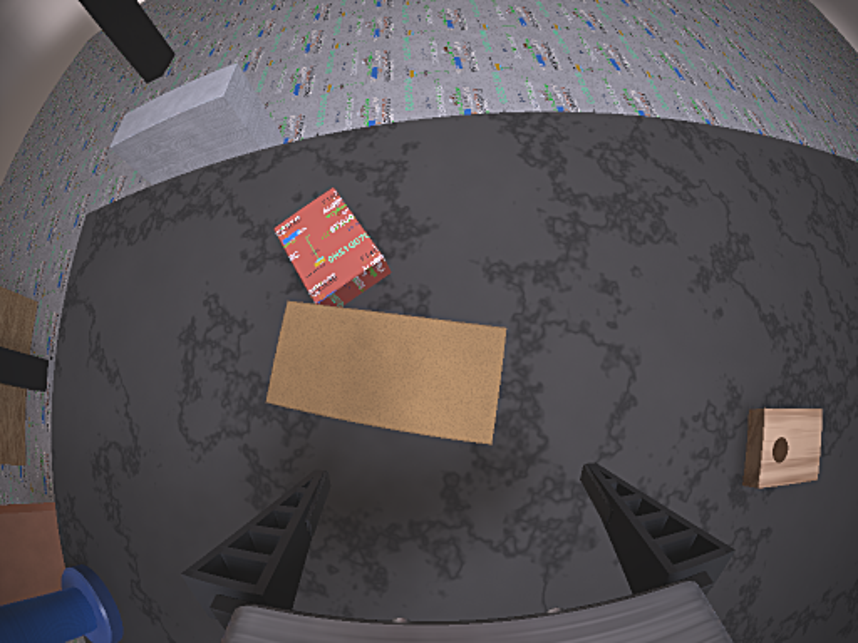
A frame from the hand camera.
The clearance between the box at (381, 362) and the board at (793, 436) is 19.3cm.
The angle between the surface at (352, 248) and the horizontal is 0°.
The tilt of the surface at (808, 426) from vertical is 90°.
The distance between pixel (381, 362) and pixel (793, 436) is 28.7cm.
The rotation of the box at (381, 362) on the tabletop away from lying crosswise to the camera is 9°.
